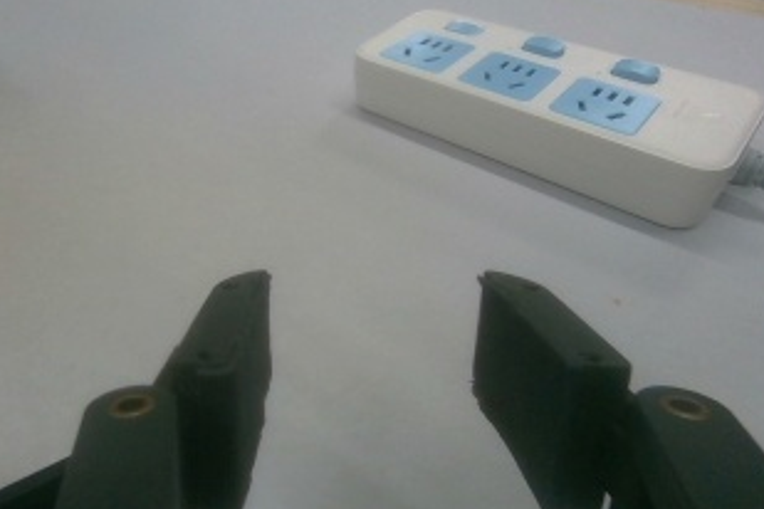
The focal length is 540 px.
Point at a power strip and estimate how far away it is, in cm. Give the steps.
Pixel: (629, 129)
Edges: (357, 63), (737, 164)
Size in pixels = sqrt((737 - 357)^2 + (164 - 63)^2) = 393 px
Actual size ≈ 16.0 cm
Depth = focal length * actual size / size in pixels = 540 * 16.0 / 393 = 22.0 cm
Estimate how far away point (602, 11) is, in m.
0.351
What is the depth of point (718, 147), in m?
0.192
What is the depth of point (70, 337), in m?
0.186
